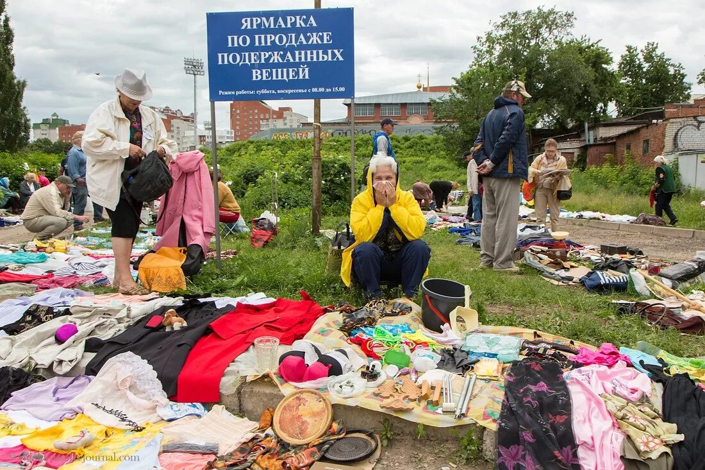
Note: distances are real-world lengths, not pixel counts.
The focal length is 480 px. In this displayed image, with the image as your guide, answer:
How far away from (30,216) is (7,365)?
237 inches

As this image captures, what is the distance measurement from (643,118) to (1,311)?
145 ft

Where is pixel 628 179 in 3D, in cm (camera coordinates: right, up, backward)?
(1152, 230, -1986)

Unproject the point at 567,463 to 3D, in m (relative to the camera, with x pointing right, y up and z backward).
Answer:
(1.00, -1.06, -2.21)

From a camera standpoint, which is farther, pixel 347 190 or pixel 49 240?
pixel 347 190

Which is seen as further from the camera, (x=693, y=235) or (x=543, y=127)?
(x=543, y=127)

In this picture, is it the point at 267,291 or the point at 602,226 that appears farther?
the point at 602,226

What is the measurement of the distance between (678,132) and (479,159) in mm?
20752

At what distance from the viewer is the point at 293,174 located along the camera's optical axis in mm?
14344

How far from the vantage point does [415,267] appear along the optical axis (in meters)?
4.34

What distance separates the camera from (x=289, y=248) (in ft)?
25.0

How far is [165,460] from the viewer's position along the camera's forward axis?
2408 mm

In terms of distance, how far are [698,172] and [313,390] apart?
723 inches

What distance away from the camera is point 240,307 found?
13.7ft

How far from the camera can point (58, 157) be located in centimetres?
2564

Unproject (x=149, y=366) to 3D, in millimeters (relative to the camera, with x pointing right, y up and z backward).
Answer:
(-1325, -855, -3098)

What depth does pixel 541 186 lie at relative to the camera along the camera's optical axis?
350 inches

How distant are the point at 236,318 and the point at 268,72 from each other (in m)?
3.15

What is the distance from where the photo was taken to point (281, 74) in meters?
5.66

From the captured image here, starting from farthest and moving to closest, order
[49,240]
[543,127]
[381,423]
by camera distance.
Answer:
1. [543,127]
2. [49,240]
3. [381,423]

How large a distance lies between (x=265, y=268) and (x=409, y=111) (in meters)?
74.1

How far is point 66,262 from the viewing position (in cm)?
642

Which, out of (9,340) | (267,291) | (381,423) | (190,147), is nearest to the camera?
(381,423)
